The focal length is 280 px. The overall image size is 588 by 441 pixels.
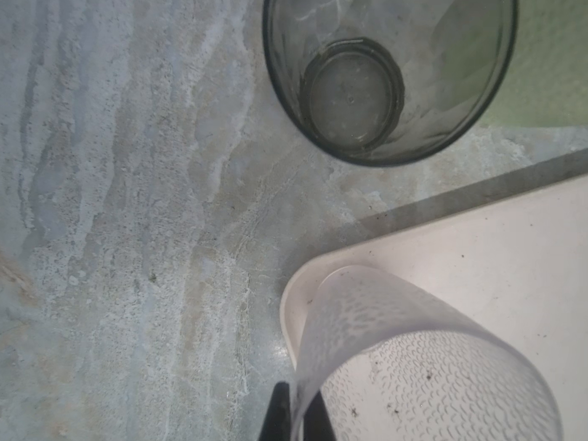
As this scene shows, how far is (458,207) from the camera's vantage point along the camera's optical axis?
0.166 m

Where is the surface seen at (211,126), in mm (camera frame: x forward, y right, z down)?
(168, -48, -50)

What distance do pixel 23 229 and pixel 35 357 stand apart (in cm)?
8.2

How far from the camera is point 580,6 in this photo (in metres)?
0.071

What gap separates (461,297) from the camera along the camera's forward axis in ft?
0.553

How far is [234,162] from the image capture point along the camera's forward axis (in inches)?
6.68

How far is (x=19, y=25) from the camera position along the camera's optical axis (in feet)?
0.548

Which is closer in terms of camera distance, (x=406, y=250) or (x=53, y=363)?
(x=406, y=250)

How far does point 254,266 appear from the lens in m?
0.176

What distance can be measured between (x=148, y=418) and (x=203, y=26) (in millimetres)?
235

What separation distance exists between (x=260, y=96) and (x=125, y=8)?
8.4 centimetres

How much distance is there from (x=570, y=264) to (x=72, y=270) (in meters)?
0.305

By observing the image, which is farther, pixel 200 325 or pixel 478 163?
pixel 200 325

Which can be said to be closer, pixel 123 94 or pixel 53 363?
pixel 123 94

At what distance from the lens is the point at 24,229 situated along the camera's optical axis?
181mm

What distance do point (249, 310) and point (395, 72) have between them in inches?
6.11

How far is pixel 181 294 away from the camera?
0.594ft

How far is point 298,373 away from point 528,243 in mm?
158

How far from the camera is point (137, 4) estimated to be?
0.533 feet

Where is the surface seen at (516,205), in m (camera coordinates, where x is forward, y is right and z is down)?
(0.158, 0.126, -0.008)

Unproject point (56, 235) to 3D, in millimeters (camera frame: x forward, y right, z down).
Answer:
(181, -148, 9)
